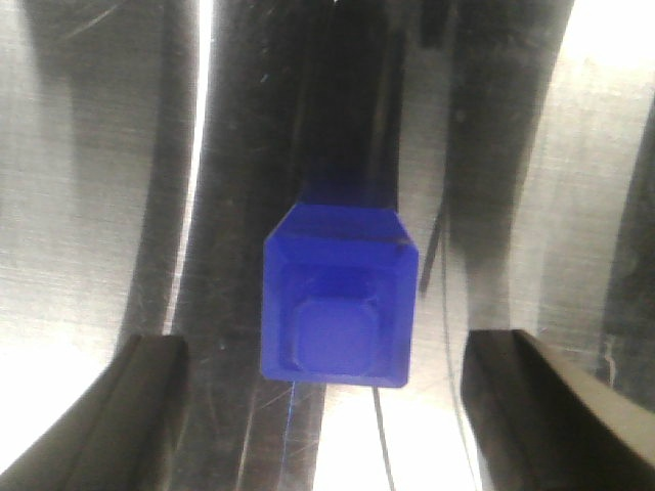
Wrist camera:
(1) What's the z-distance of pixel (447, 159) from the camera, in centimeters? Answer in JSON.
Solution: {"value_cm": 20.1}
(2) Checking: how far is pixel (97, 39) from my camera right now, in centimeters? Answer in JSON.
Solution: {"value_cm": 19.8}
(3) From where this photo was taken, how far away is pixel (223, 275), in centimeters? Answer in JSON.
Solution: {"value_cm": 21.3}
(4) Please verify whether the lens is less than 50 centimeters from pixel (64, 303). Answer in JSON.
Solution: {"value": true}
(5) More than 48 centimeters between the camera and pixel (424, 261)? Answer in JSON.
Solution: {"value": false}
